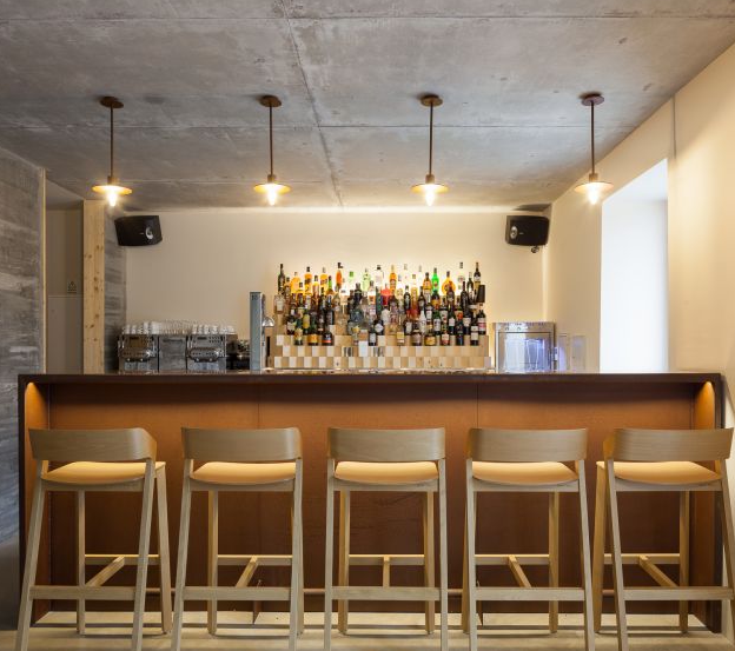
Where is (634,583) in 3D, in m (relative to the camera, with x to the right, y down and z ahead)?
(1.36, 1.31, 3.17)

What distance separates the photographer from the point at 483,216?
6.74 metres

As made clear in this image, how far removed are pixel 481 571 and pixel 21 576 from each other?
2205mm

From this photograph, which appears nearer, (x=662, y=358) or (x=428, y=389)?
(x=428, y=389)

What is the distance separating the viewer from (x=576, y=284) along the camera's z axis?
5.52 m

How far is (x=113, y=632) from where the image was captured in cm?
296

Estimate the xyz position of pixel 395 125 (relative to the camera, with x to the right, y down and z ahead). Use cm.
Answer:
(18, -132, 413)

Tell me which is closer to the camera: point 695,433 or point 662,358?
point 695,433

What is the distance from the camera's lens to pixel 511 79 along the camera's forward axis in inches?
134

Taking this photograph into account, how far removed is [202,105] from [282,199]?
244 cm

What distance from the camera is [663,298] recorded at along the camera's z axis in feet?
15.4

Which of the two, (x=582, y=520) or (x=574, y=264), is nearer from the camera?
(x=582, y=520)

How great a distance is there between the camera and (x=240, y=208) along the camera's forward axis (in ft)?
22.0

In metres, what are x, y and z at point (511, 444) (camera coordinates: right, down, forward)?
(0.57, 0.47, 2.49)

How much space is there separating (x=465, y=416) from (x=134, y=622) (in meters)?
1.73

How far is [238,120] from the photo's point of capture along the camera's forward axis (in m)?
4.04

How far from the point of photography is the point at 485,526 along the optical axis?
3177 mm

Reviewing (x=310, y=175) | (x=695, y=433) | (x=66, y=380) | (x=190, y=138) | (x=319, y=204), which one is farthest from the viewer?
(x=319, y=204)

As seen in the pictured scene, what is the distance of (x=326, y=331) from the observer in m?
5.74

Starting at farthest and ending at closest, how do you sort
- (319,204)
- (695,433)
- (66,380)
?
1. (319,204)
2. (66,380)
3. (695,433)

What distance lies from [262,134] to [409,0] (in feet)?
6.36

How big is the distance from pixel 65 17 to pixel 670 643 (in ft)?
12.7

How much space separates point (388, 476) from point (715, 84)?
2532 mm
